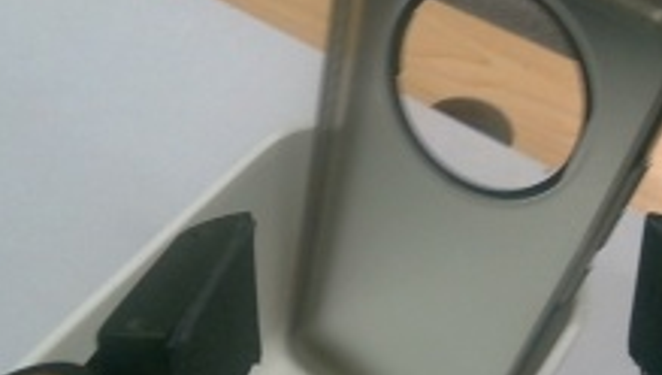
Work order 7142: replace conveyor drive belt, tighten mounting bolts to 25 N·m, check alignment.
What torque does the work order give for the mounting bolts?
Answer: 25 N·m
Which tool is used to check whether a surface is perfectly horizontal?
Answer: A spirit level
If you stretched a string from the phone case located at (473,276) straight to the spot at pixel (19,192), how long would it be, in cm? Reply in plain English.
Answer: Straight-line distance, the phone case located at (473,276) to the spot at pixel (19,192): 22.5 cm.
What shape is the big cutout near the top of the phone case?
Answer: The cutout is round.
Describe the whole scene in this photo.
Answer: A greyish, see-through phone case with a large round camera cutout stands in or over a pale tray, between two dark gripper fingers. The tray is on a light grey surface, and a wood-grain surface with a dark rounded patch is visible through the cutout.
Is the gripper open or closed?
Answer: Open
